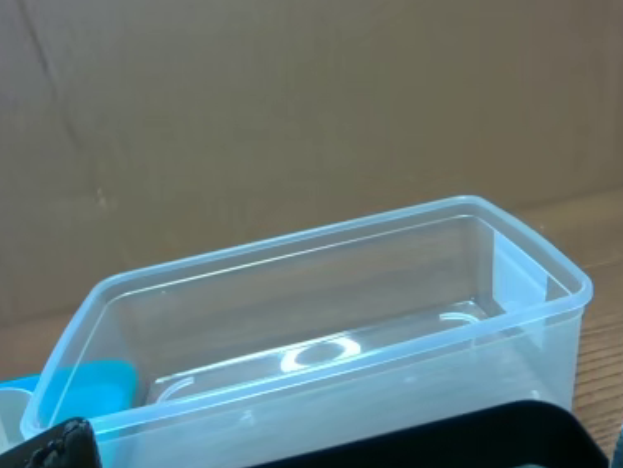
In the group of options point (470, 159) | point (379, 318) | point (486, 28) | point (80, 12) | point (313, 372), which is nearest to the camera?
point (313, 372)

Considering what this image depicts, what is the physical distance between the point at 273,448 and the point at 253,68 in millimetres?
388

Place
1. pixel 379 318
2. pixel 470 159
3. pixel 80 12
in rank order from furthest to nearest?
pixel 470 159, pixel 80 12, pixel 379 318

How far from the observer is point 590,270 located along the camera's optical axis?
0.48 metres

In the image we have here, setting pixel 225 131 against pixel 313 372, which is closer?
pixel 313 372

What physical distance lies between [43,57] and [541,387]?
520mm

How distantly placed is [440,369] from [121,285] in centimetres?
26.0

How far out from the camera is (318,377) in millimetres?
268

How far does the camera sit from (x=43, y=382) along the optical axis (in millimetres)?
307

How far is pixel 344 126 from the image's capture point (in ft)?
1.92

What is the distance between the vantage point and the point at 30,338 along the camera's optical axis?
0.59m

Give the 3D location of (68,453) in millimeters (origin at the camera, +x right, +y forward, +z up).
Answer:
(-39, 87, -35)

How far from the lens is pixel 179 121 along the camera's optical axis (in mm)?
567

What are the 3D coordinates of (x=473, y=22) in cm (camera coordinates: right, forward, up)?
(17.0, 55.5, 22.1)

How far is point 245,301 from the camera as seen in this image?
446 millimetres

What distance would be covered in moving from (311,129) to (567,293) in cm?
35.0

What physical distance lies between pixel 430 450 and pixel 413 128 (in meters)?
0.39

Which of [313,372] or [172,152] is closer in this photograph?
[313,372]

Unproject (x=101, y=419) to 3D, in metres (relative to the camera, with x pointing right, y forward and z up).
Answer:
(-0.104, 0.272, -0.093)

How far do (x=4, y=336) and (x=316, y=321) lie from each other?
0.37 meters

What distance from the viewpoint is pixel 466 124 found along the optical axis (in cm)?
59.6

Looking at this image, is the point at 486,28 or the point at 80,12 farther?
the point at 486,28

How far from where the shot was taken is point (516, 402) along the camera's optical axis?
0.29 m
